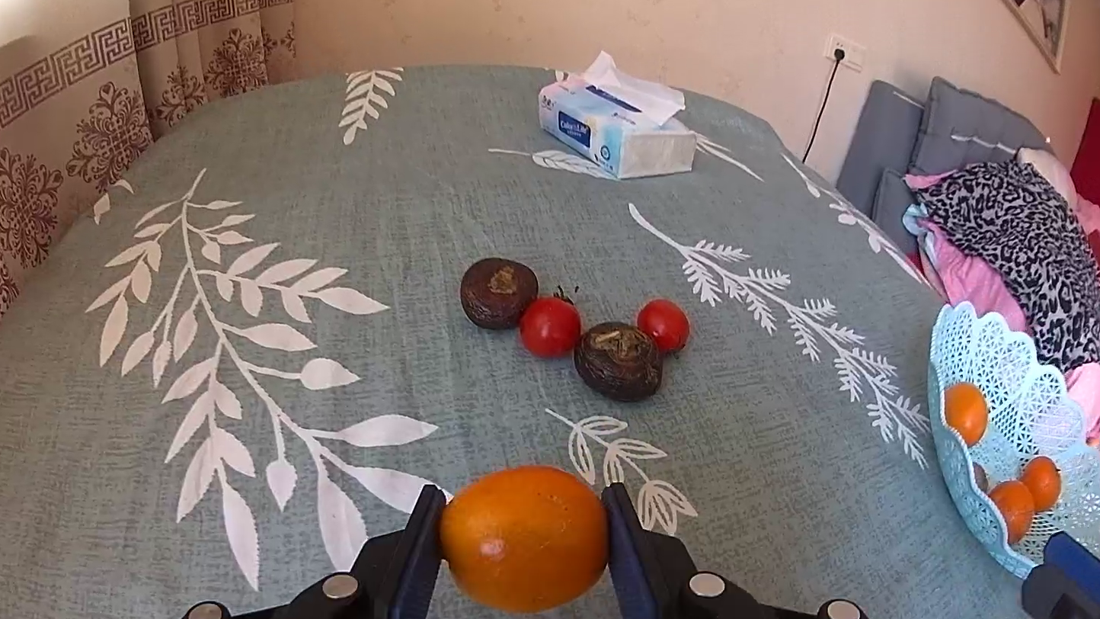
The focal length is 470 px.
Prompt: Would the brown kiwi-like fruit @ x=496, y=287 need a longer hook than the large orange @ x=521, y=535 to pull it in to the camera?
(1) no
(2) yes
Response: 2

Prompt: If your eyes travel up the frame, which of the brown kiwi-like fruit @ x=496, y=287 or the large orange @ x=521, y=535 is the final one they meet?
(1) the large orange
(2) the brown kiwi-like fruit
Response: 2

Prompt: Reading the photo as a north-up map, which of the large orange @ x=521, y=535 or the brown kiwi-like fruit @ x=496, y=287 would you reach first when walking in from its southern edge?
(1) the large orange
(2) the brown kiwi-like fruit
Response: 1

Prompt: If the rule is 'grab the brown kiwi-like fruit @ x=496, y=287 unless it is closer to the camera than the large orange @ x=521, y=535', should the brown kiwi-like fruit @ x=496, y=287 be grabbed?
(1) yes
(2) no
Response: 1

